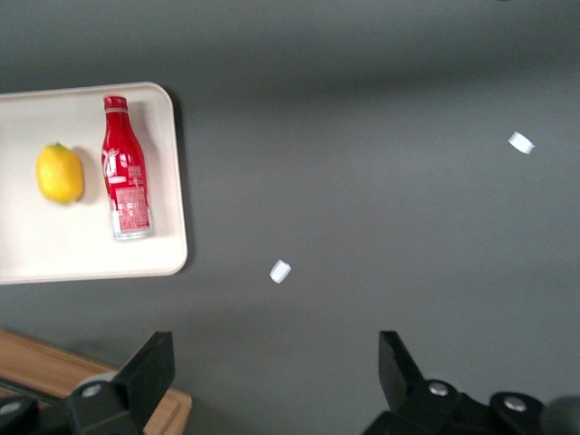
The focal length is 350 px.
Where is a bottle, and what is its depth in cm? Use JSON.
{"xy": [121, 156], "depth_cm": 45.5}
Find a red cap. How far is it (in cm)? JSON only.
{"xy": [113, 101], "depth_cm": 45.4}
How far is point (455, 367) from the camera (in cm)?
51.0
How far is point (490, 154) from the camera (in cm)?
48.2
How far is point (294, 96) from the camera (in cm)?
48.5
